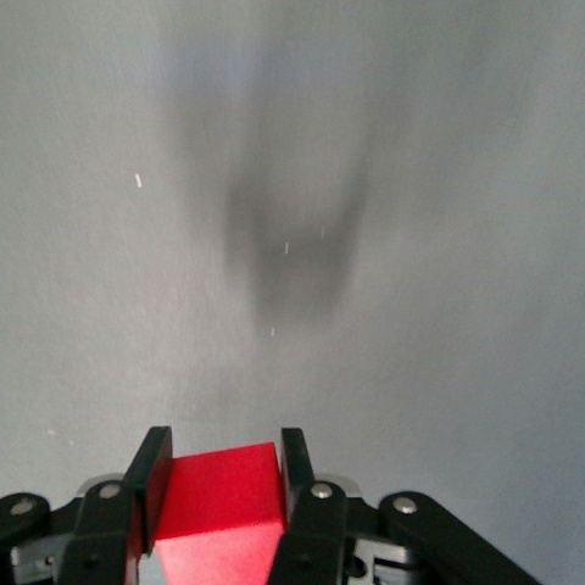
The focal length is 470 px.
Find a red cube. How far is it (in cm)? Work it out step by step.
Position in the image: (217, 495)
Edges: (161, 513), (284, 513)
Span in pixels = 284 - 161 = 123 px
Real span: about 3.4 cm
Depth = focal length * real span / span in pixels = 470 * 3.4 / 123 = 13.0 cm
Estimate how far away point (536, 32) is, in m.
0.17
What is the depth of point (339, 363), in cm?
23.5
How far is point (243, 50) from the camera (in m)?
0.18
